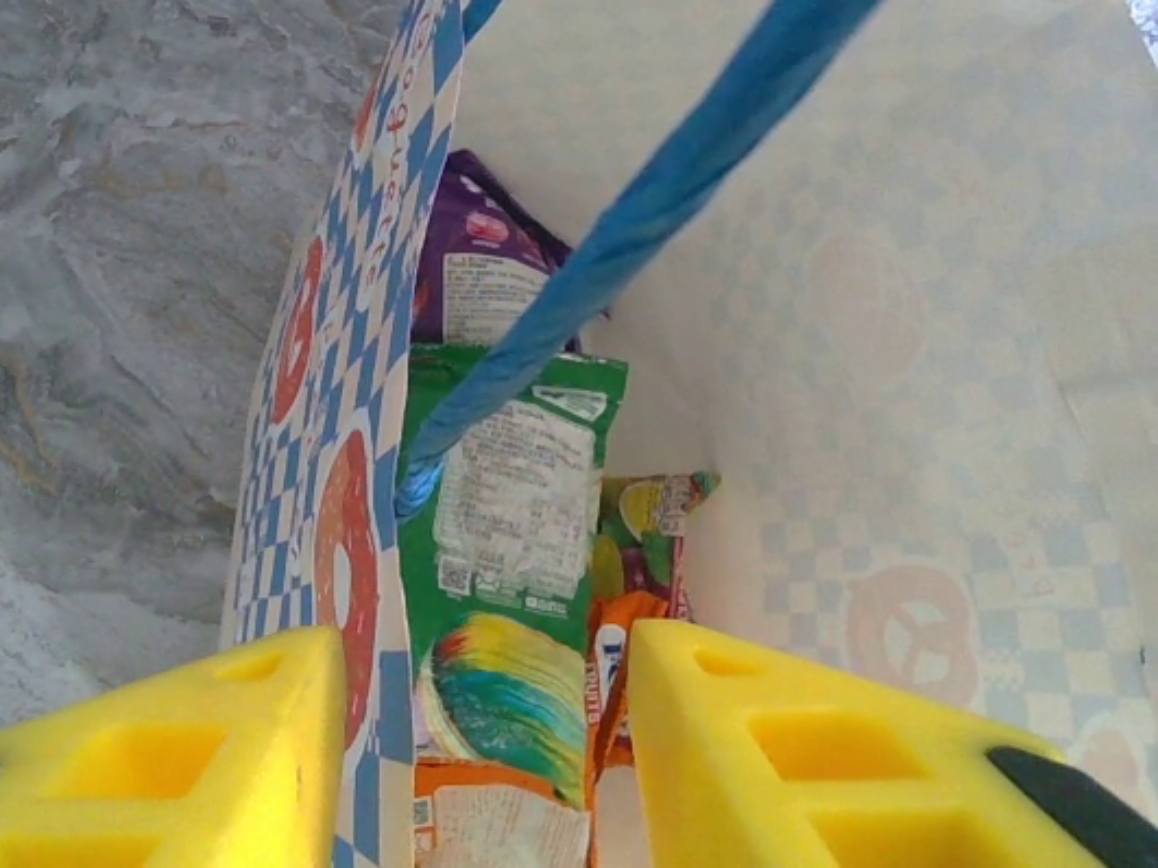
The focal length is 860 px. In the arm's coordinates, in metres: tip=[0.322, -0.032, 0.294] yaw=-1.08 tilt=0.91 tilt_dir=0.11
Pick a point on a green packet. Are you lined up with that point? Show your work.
Green packet: pixel (496, 541)
Where the gripper would land if lowered vertically: (175, 679)
Gap right in the picture ≈ 0.085 m
Gap up in the picture ≈ 0.043 m
Picture right, in the arm's axes = (cos(yaw), sin(yaw)) = (cos(-1.08), sin(-1.08)) = (0.471, -0.882)
Picture up, in the arm's axes = (-sin(yaw), cos(yaw)) = (0.882, 0.471)
Move = gap right · picture right + gap up · picture up = 0.085 · (0.471, -0.882) + 0.043 · (0.882, 0.471) = (0.078, -0.055) m
Goal = tip + move = (0.322, -0.032) + (0.078, -0.055) = (0.400, -0.087) m
Length of the move = √(0.078² + (-0.055)²) = 0.095 m
Lined up (within 0.02 m)? 0.095 ≥ 0.02, so no
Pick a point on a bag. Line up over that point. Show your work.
Bag: pixel (893, 334)
Where the gripper would land if lowered vertically: (175, 679)
Gap right in the picture ≈ 0.202 m
Gap up in the picture ≈ 0.110 m
Picture right, in the arm's axes = (cos(yaw), sin(yaw)) = (cos(-1.08), sin(-1.08)) = (0.471, -0.882)
Picture up, in the arm's axes = (-sin(yaw), cos(yaw)) = (0.882, 0.471)
Move = gap right · picture right + gap up · picture up = 0.202 · (0.471, -0.882) + 0.110 · (0.882, 0.471) = (0.192, -0.126) m
Goal = tip + move = (0.322, -0.032) + (0.192, -0.126) = (0.514, -0.158) m
Length of the move = √(0.192² + (-0.126)²) = 0.230 m
Lined up to begin with (within 0.02 m)? 0.230 ≥ 0.02, so no
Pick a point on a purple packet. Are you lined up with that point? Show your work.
Purple packet: pixel (487, 251)
Where the gripper would land if lowered vertically: (175, 679)
Gap right in the picture ≈ 0.093 m
Gap up in the picture ≈ 0.163 m
Picture right, in the arm's axes = (cos(yaw), sin(yaw)) = (cos(-1.08), sin(-1.08)) = (0.471, -0.882)
Picture up, in the arm's axes = (-sin(yaw), cos(yaw)) = (0.882, 0.471)
Move = gap right · picture right + gap up · picture up = 0.093 · (0.471, -0.882) + 0.163 · (0.882, 0.471) = (0.188, -0.005) m
Goal = tip + move = (0.322, -0.032) + (0.188, -0.005) = (0.510, -0.037) m
Length of the move = √(0.188² + (-0.005)²) = 0.188 m
Lined up (within 0.02 m)? 0.188 ≥ 0.02, so no
